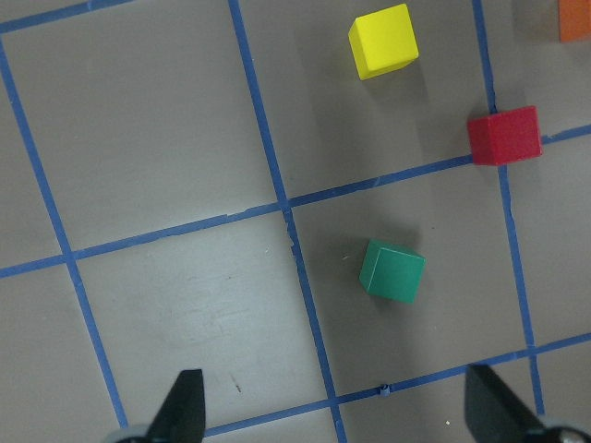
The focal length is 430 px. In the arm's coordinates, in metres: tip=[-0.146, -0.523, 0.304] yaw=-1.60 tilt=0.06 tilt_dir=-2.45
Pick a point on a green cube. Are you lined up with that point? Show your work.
Green cube: at (391, 274)
Spot straight below the gripper: (298, 232)
Error right in the picture ≈ 0.091 m
Error up in the picture ≈ -0.036 m
Picture right, in the arm's axes = (cos(yaw), sin(yaw)) = (cos(-1.60), sin(-1.60)) = (-0.029, -1.000)
Picture up, in the arm's axes = (-sin(yaw), cos(yaw)) = (1.000, -0.029)
Move = error right × picture right + error up × picture up = 0.091 × (-0.029, -1.000) + (-0.036) × (1.000, -0.029) = (-0.039, -0.090) m
Goal = tip + move = (-0.146, -0.523) + (-0.039, -0.090) = (-0.185, -0.613) m
Length of the move = √((-0.039)² + (-0.090)²) = 0.098 m
Lined up (within 0.02 m)? 0.098 ≥ 0.02, so no
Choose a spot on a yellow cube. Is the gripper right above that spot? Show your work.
Yellow cube: at (382, 39)
Spot straight below the gripper: (298, 232)
Error right in the picture ≈ 0.078 m
Error up in the picture ≈ 0.190 m
Picture right, in the arm's axes = (cos(yaw), sin(yaw)) = (cos(-1.60), sin(-1.60)) = (-0.029, -1.000)
Picture up, in the arm's axes = (-sin(yaw), cos(yaw)) = (1.000, -0.029)
Move = error right × picture right + error up × picture up = 0.078 × (-0.029, -1.000) + 0.190 × (1.000, -0.029) = (0.188, -0.084) m
Goal = tip + move = (-0.146, -0.523) + (0.188, -0.084) = (0.042, -0.607) m
Length of the move = √(0.188² + (-0.084)²) = 0.206 m
Lined up (within 0.02 m)? 0.206 ≥ 0.02, so no
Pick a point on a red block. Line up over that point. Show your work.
Red block: at (503, 137)
Spot straight below the gripper: (298, 232)
Error right in the picture ≈ 0.199 m
Error up in the picture ≈ 0.099 m
Picture right, in the arm's axes = (cos(yaw), sin(yaw)) = (cos(-1.60), sin(-1.60)) = (-0.029, -1.000)
Picture up, in the arm's axes = (-sin(yaw), cos(yaw)) = (1.000, -0.029)
Move = error right × picture right + error up × picture up = 0.199 × (-0.029, -1.000) + 0.099 × (1.000, -0.029) = (0.093, -0.202) m
Goal = tip + move = (-0.146, -0.523) + (0.093, -0.202) = (-0.053, -0.725) m
Length of the move = √(0.093² + (-0.202)²) = 0.222 m
Lined up before moving (within 0.02 m)? 0.222 ≥ 0.02, so no
